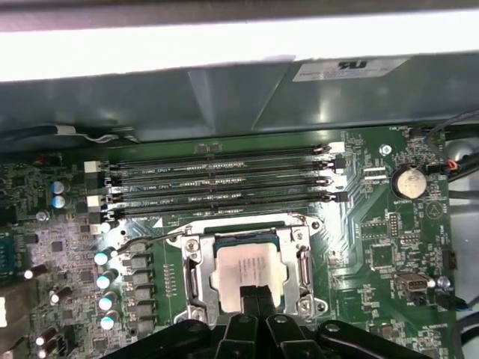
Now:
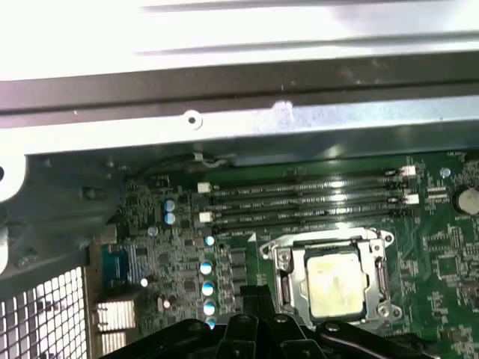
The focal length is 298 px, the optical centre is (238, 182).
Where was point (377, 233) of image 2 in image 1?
[301, 219]
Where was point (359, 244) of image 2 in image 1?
[279, 232]
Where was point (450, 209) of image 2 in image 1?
[389, 192]
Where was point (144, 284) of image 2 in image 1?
[29, 276]
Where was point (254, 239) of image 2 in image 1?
[160, 225]
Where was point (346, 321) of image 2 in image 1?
hidden
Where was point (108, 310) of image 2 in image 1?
out of view
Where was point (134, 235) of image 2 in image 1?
[22, 220]
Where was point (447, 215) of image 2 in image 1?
[385, 199]
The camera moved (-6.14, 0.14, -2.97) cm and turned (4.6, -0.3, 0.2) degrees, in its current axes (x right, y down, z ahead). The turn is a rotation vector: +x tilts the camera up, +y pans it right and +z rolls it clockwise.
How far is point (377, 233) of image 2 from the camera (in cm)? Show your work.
In image 1: (301, 219)
Lens distortion: small
Without the rotation = (301, 219) rotated by (-4.6, 0.3, -0.2) degrees = (304, 243)
Disparity in x = 304 − 377 = -73 px
Pixels from centre = 304 − 238 = 66 px
Depth = (focal length × move right − pixels from centre × move ahead) ÷ disparity = (298 × (-6.14) − 66 × (-2.97)) ÷ (-73) = (-1829.72 − (-196.02)) ÷ (-73) = -1633.7 ÷ (-73) = 22.4 cm
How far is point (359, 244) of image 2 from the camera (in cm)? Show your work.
In image 1: (279, 232)
Lens distortion: small
Without the rotation = (279, 232) rotated by (-4.6, 0.3, -0.2) degrees = (282, 257)
Disparity in x = 282 − 359 = -77 px
Pixels from centre = 282 − 238 = 44 px
Depth = (focal length × move right − pixels from centre × move ahead) ÷ disparity = (298 × (-6.14) − 44 × (-2.97)) ÷ (-77) = (-1829.72 − (-130.68)) ÷ (-77) = -1699.04 ÷ (-77) = 22.1 cm
